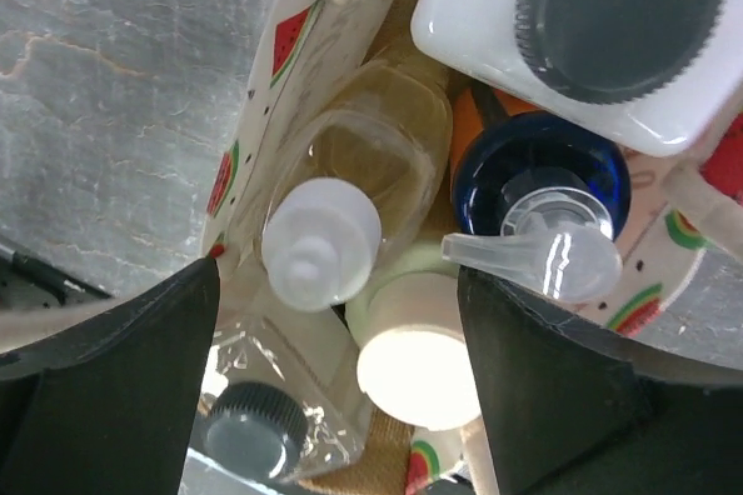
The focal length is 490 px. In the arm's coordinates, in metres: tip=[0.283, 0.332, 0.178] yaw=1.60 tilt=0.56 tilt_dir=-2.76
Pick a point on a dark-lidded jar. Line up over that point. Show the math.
Dark-lidded jar: at (255, 425)
Spot straight below the gripper: (336, 275)
Gap right in the image ~ -0.024 m
Gap up in the image ~ -0.051 m
Image right, in the arm's axes = (cos(yaw), sin(yaw)) = (cos(1.60), sin(1.60)) = (-0.029, 1.000)
Image up, in the arm's axes = (-sin(yaw), cos(yaw)) = (-1.000, -0.029)
Move = gap right * image right + gap up * image up = -0.024 * (-0.029, 1.000) + (-0.051) * (-1.000, -0.029) = (0.052, -0.023) m
Goal = tip + move = (0.283, 0.332) + (0.052, -0.023) = (0.335, 0.309) m
Distance to move = sqrt(0.052**2 + (-0.023)**2) = 0.057 m
Lined up before the move (within 0.02 m)? 0.057 >= 0.02, so no
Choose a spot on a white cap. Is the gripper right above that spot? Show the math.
White cap: at (318, 246)
Spot straight below the gripper: (336, 275)
Gap right in the image ~ 0.002 m
Gap up in the image ~ 0.020 m
Image right, in the arm's axes = (cos(yaw), sin(yaw)) = (cos(1.60), sin(1.60)) = (-0.029, 1.000)
Image up, in the arm's axes = (-sin(yaw), cos(yaw)) = (-1.000, -0.029)
Move = gap right * image right + gap up * image up = 0.002 * (-0.029, 1.000) + 0.020 * (-1.000, -0.029) = (-0.020, 0.001) m
Goal = tip + move = (0.283, 0.332) + (-0.020, 0.001) = (0.263, 0.333) m
Distance to move = sqrt((-0.020)**2 + 0.001**2) = 0.02002 m
Lined up (within 0.02 m)? 0.02002 >= 0.02, so no
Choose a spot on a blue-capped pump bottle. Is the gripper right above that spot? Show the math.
Blue-capped pump bottle: at (540, 188)
Spot straight below the gripper: (336, 275)
Gap right in the image ~ 0.058 m
Gap up in the image ~ 0.028 m
Image right, in the arm's axes = (cos(yaw), sin(yaw)) = (cos(1.60), sin(1.60)) = (-0.029, 1.000)
Image up, in the arm's axes = (-sin(yaw), cos(yaw)) = (-1.000, -0.029)
Move = gap right * image right + gap up * image up = 0.058 * (-0.029, 1.000) + 0.028 * (-1.000, -0.029) = (-0.030, 0.057) m
Goal = tip + move = (0.283, 0.332) + (-0.030, 0.057) = (0.253, 0.389) m
Distance to move = sqrt((-0.030)**2 + 0.057**2) = 0.064 m
Lined up (within 0.02 m)? 0.064 >= 0.02, so no
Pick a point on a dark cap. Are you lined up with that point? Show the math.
Dark cap: at (593, 19)
Spot straight below the gripper: (336, 275)
Gap right in the image ~ 0.056 m
Gap up in the image ~ 0.072 m
Image right, in the arm's axes = (cos(yaw), sin(yaw)) = (cos(1.60), sin(1.60)) = (-0.029, 1.000)
Image up, in the arm's axes = (-sin(yaw), cos(yaw)) = (-1.000, -0.029)
Move = gap right * image right + gap up * image up = 0.056 * (-0.029, 1.000) + 0.072 * (-1.000, -0.029) = (-0.074, 0.054) m
Goal = tip + move = (0.283, 0.332) + (-0.074, 0.054) = (0.209, 0.386) m
Distance to move = sqrt((-0.074)**2 + 0.054**2) = 0.092 m
Lined up (within 0.02 m)? 0.092 >= 0.02, so no
